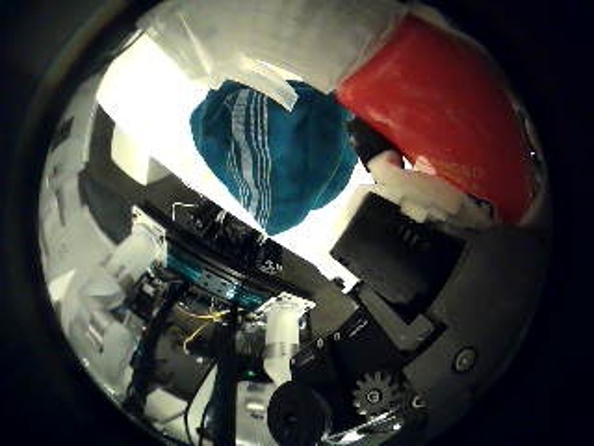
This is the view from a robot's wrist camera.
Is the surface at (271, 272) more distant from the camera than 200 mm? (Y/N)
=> Y
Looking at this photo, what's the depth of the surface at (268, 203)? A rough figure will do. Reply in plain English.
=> The z-distance from the camera to the surface at (268, 203) is 25 cm.
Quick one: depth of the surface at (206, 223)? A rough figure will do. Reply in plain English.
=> Along the camera's viewing axis, the surface at (206, 223) is 34 cm out.
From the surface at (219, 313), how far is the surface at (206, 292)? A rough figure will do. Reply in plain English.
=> The distance of the surface at (219, 313) from the surface at (206, 292) is about 18 cm.
